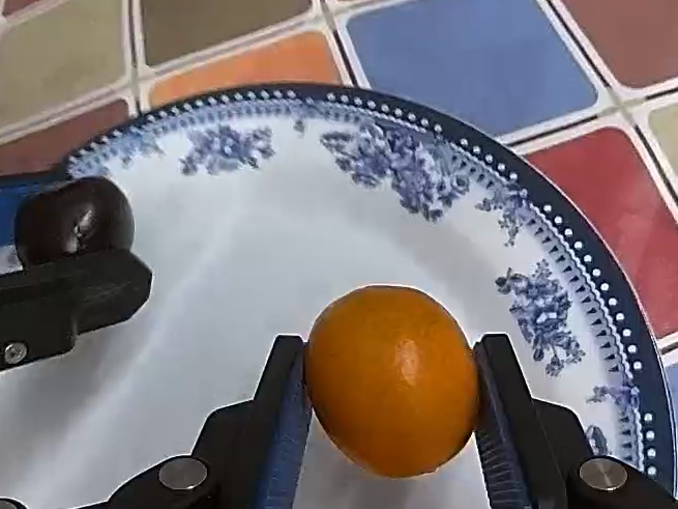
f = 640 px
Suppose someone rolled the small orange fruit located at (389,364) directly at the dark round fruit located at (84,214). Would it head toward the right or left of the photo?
left
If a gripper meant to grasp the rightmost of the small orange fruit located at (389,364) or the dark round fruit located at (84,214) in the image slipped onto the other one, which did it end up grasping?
the dark round fruit
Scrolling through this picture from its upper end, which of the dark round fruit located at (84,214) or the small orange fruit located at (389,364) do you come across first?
the dark round fruit
